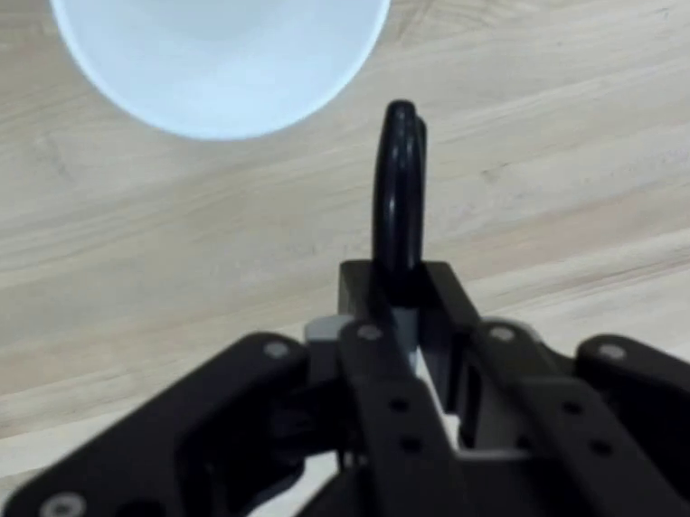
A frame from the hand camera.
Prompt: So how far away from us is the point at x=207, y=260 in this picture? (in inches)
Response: 14.5

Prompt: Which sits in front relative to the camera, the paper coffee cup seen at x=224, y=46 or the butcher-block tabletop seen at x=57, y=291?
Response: paper coffee cup

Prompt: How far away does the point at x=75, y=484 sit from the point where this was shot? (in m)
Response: 0.086

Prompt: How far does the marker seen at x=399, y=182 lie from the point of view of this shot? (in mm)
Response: 160

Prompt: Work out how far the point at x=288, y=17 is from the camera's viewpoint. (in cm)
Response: 22.4

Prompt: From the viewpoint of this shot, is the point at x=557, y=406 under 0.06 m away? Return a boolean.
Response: False

